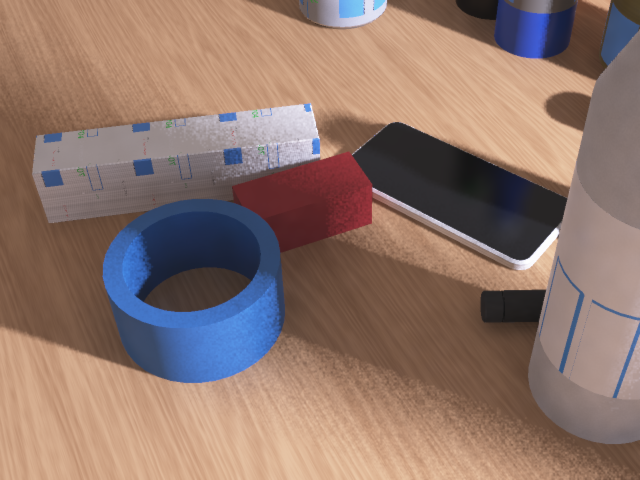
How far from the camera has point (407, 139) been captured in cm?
62.0

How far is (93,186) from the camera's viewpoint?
1.856 ft

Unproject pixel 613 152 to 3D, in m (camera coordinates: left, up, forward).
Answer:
(-0.113, 0.034, 0.344)

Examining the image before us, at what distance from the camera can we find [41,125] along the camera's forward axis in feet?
2.151

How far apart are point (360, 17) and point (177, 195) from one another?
0.244m

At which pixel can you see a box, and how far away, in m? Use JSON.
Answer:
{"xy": [168, 160], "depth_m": 0.560}

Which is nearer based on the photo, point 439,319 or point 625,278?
point 625,278

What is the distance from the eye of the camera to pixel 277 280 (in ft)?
1.592

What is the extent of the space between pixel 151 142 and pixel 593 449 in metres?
0.320

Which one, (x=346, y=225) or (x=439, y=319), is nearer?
(x=439, y=319)

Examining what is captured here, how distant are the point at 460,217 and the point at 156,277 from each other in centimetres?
19.3

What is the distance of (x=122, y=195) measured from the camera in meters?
0.575

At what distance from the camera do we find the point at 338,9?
0.717 metres

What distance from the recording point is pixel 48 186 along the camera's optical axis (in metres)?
0.560

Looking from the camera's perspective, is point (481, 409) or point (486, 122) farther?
point (486, 122)

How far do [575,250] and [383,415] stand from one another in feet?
0.471

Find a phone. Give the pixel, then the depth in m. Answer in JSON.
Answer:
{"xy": [462, 195], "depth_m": 0.578}

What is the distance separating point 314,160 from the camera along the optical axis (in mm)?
579

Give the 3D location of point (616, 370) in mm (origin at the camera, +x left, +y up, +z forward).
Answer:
(-138, -61, 414)
